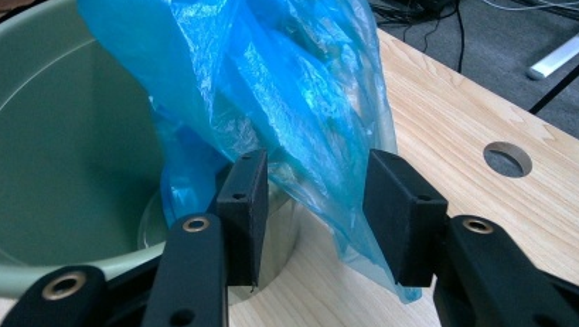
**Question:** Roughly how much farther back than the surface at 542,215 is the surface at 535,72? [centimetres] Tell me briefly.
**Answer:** The surface at 535,72 sits 94.3 centimeters further back.

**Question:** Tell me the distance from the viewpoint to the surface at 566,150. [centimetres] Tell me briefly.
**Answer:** 35.0 centimeters from the camera.

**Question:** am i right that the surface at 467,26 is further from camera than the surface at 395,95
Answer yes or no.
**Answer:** Yes.

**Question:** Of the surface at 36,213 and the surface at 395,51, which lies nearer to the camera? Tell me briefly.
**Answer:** The surface at 36,213 sits closer.

